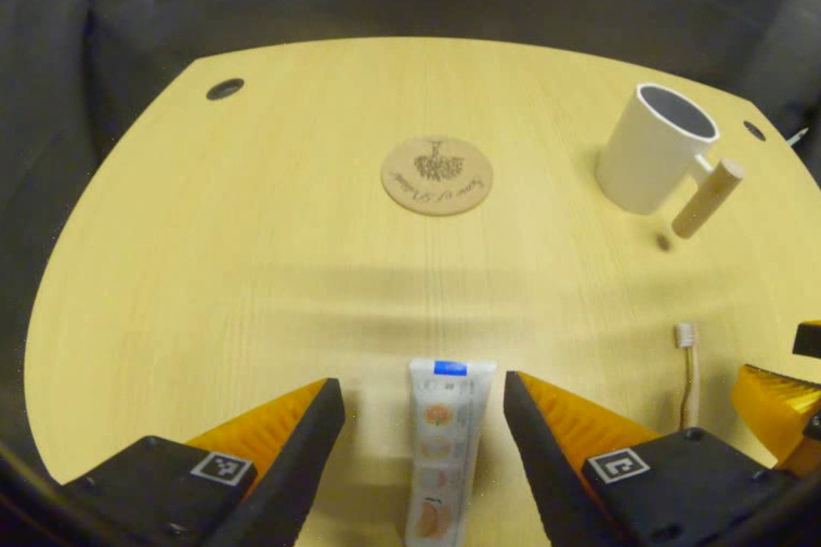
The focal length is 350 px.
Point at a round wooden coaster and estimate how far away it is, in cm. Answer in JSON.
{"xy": [435, 171], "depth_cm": 28.9}
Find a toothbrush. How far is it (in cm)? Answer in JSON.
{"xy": [686, 334], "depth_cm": 18.5}
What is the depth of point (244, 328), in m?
0.20
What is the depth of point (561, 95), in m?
0.38
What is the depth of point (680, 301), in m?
0.21
